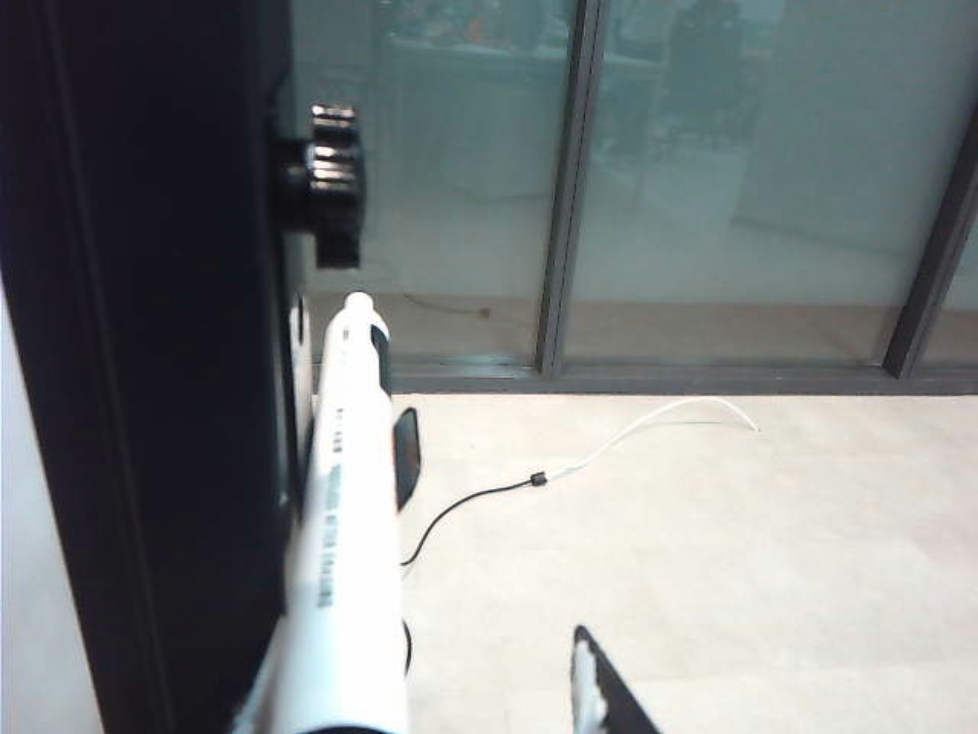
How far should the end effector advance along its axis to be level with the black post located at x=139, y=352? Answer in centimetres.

1.6 cm.

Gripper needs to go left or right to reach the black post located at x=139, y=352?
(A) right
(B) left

(B)

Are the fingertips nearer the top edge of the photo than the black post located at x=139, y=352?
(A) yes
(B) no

(B)

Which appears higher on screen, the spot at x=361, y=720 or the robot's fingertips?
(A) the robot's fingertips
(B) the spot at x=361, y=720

(A)

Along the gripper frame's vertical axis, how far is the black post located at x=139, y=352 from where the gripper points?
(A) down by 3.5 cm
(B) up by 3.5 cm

(B)

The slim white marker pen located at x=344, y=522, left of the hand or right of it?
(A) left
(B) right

(A)

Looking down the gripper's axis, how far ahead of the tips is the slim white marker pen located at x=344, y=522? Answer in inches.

0.5 in.

